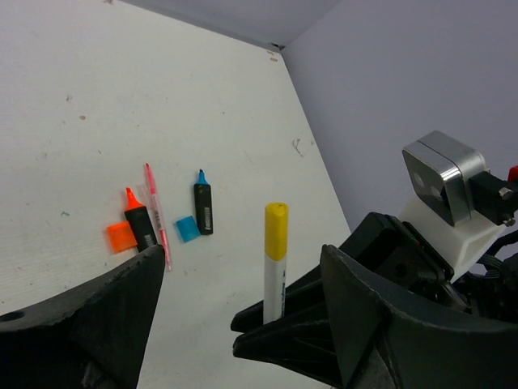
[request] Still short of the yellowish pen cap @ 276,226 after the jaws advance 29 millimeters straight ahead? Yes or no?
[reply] No.
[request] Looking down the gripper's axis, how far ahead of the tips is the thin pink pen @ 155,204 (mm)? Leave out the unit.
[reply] 185
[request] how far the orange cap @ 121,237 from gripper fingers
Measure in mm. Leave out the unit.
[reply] 262
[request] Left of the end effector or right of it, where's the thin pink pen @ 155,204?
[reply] left
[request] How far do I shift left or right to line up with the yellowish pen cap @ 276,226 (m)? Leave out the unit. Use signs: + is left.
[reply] -0.014
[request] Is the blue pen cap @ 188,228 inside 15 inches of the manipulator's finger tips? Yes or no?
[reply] Yes.
